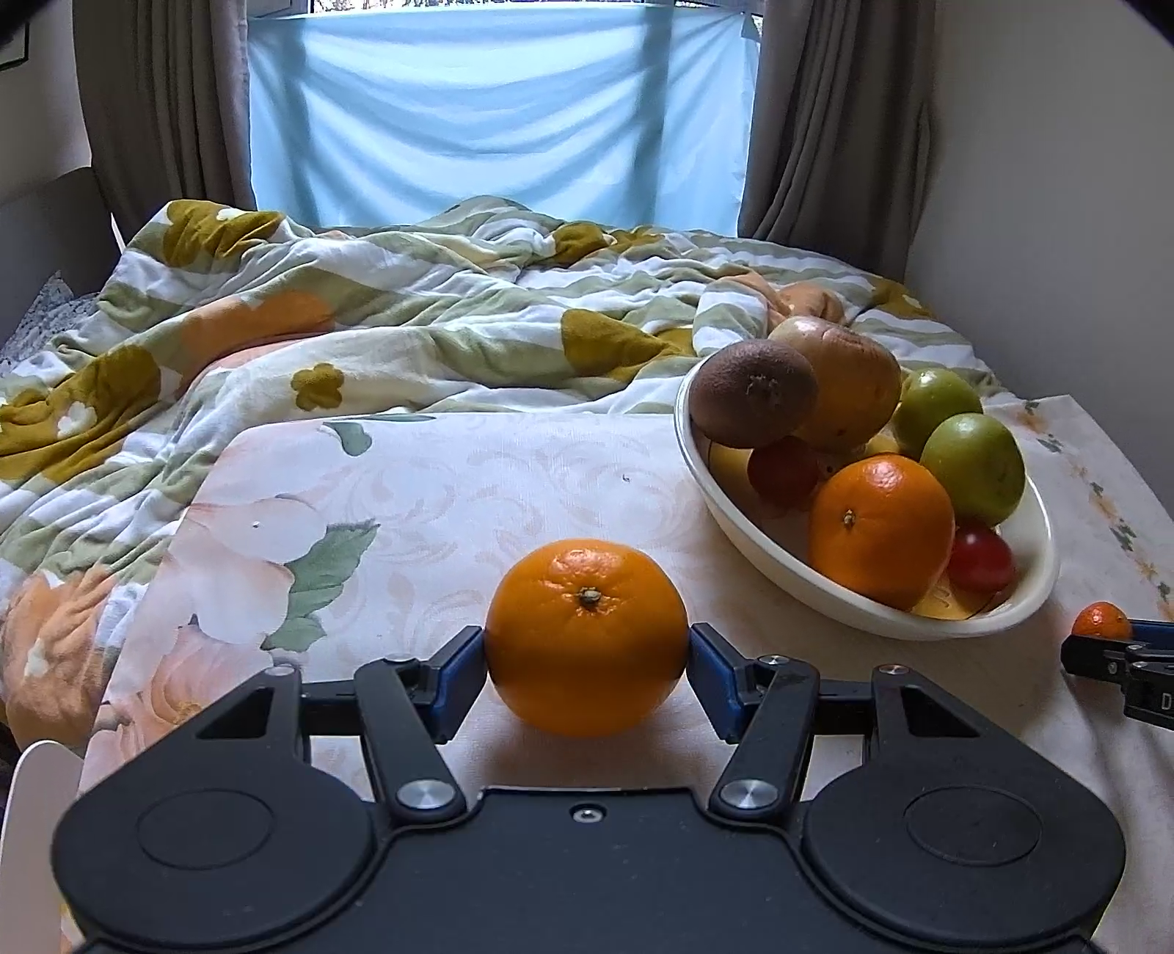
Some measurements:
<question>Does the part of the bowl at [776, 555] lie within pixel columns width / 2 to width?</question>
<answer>yes</answer>
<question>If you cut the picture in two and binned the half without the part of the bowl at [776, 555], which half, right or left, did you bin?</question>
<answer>left</answer>
